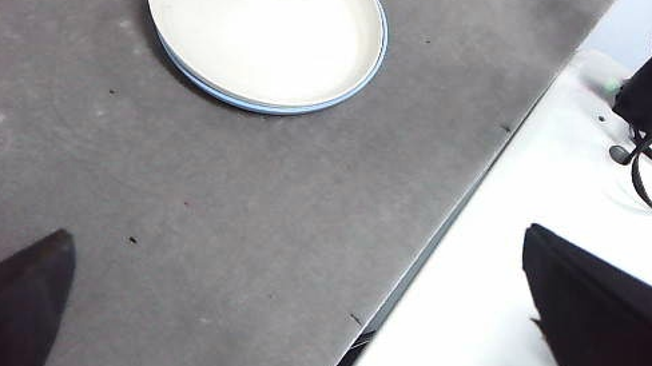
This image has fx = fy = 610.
### State whether the plates at (x=250, y=26) appears left or right of the gripper.
left

### Along the approach direction, how far must the gripper still advance to reach the plates at (x=250, y=26)?
0.406 m

